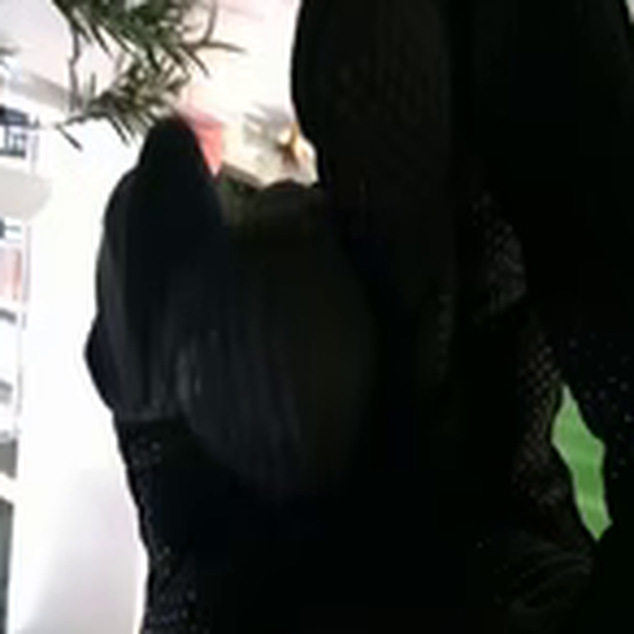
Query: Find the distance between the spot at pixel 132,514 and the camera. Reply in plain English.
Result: The camera is separated from the spot at pixel 132,514 by 309.2 centimetres.
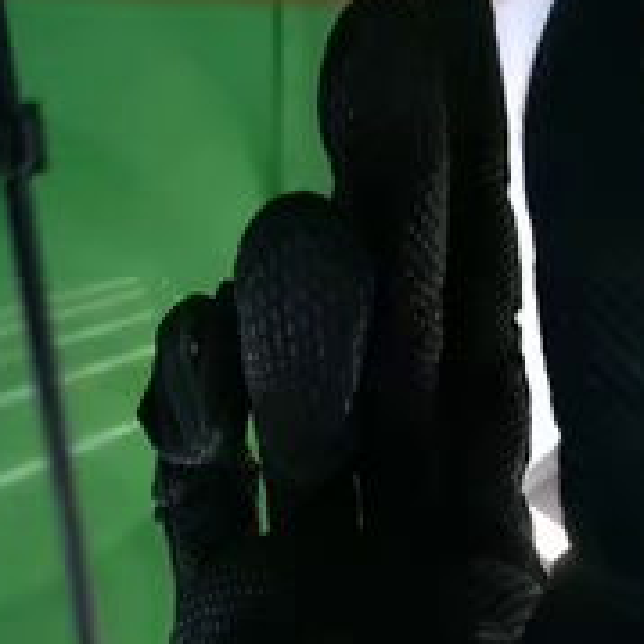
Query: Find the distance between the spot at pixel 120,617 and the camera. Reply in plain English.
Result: The camera is separated from the spot at pixel 120,617 by 118.7 centimetres.
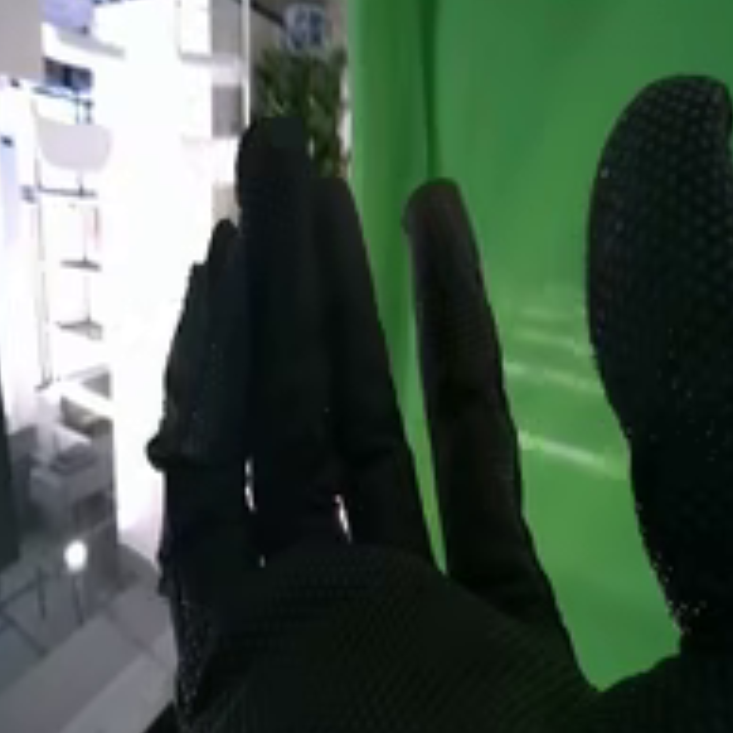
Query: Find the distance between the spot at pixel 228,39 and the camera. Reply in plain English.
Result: The camera is separated from the spot at pixel 228,39 by 263.9 centimetres.
